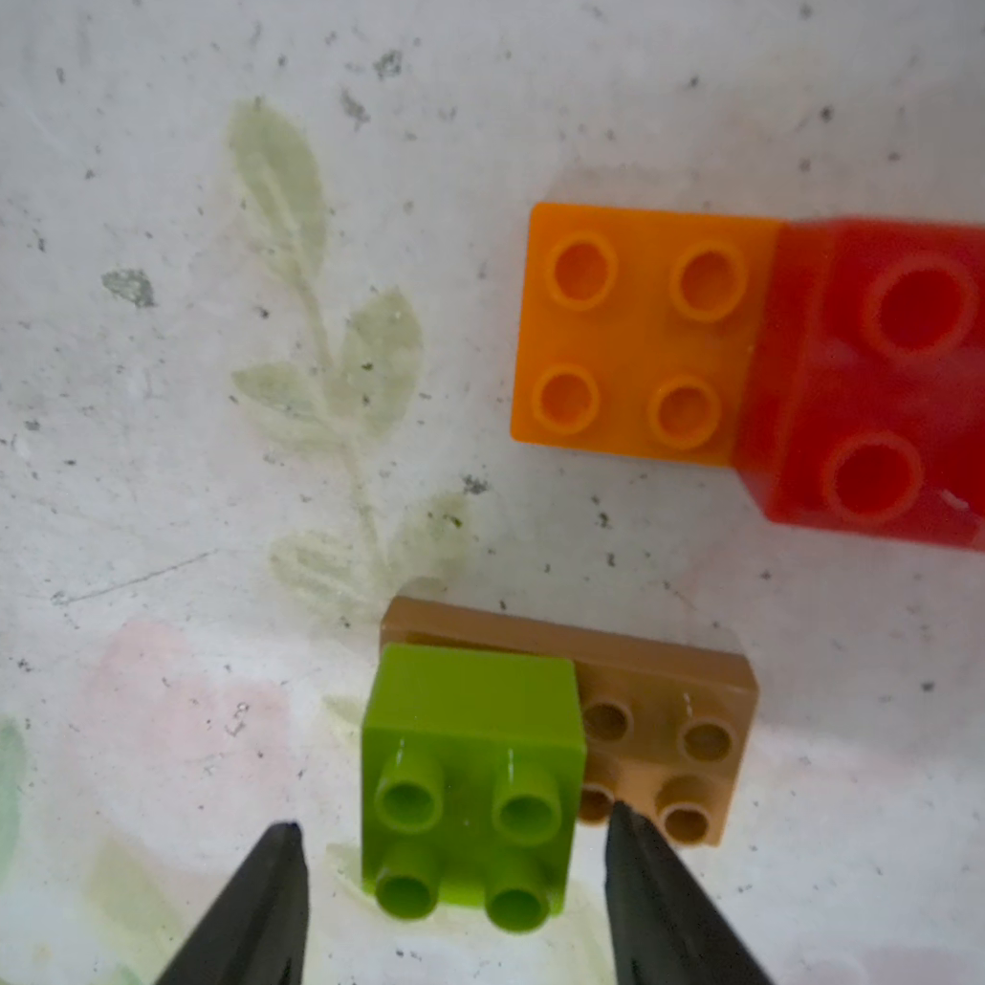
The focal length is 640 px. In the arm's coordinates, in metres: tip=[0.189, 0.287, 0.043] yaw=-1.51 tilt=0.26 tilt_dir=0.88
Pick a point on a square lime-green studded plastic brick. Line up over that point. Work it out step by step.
Square lime-green studded plastic brick: at (470, 762)
Where the gripper would land: (455, 856)
Offset right in the image ≈ 0.002 m
Offset up in the image ≈ 0.016 m
Image right, in the arm's axes = (cos(yaw), sin(yaw)) = (cos(-1.51), sin(-1.51)) = (0.061, -0.998)
Image up, in the arm's axes = (-sin(yaw), cos(yaw)) = (0.998, 0.061)
Move = offset right × image right + offset up × image up = 0.002 × (0.061, -0.998) + 0.016 × (0.998, 0.061) = (0.016, -0.001) m
Target = tip + move = (0.189, 0.287) + (0.016, -0.001) = (0.205, 0.286) m
Length of the move = √(0.016² + (-0.001)²) = 0.016 m
Lined up before moving (within 0.02 m)? 0.016 < 0.02, so yes
